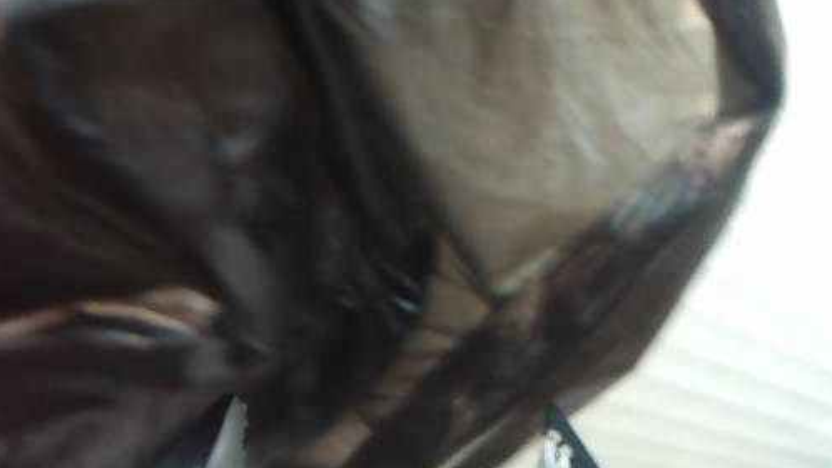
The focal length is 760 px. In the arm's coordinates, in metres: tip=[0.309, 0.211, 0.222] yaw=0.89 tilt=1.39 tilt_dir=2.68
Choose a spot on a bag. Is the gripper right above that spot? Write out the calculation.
Bag: pixel (416, 57)
Spot straight below the gripper: (388, 418)
Error right in the picture ≈ 0.027 m
Error up in the picture ≈ 0.031 m
Picture right, in the arm's axes = (cos(yaw), sin(yaw)) = (cos(0.89), sin(0.89)) = (0.629, 0.777)
Picture up, in the arm's axes = (-sin(yaw), cos(yaw)) = (-0.777, 0.629)
Move = error right * picture right + error up * picture up = 0.027 * (0.629, 0.777) + 0.031 * (-0.777, 0.629) = (-0.007, 0.040) m
Goal = tip + move = (0.309, 0.211) + (-0.007, 0.040) = (0.302, 0.251) m
Length of the move = sqrt((-0.007)^2 + 0.040^2) = 0.041 m
Lined up (within 0.02 m)? 0.041 >= 0.02, so no
